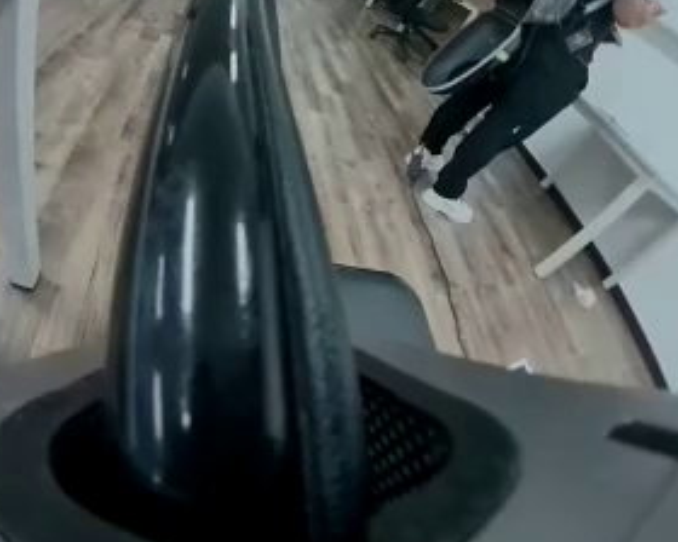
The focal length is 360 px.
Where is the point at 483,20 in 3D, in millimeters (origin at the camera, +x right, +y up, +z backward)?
(656, 968, -1277)

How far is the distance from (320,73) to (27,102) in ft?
6.554

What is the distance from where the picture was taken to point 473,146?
153.0 centimetres

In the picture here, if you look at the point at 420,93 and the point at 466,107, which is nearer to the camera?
the point at 466,107

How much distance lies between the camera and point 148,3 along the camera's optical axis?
1474mm

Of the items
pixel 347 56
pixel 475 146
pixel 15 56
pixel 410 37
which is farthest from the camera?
pixel 410 37

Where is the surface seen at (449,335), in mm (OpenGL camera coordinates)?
(382, -229, -1352)

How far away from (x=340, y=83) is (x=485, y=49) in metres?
1.027

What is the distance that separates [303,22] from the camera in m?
2.484

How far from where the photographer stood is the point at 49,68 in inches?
35.53

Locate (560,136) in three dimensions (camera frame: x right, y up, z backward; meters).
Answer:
(1.873, 0.970, -2.799)

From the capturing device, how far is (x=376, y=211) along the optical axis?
1.493 metres

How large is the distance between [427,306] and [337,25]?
279.5 cm

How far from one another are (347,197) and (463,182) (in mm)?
585

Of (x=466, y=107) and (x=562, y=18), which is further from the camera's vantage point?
(x=466, y=107)

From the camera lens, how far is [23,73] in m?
0.264

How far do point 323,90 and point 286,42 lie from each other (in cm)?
57.4

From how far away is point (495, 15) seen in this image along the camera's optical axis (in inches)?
48.69

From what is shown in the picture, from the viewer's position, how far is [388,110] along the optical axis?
2180 millimetres

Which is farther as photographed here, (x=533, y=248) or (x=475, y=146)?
(x=533, y=248)

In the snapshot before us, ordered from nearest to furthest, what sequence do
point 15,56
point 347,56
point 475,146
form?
point 15,56
point 475,146
point 347,56

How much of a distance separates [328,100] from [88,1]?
1.433 m

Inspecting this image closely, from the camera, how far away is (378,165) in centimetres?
171.5
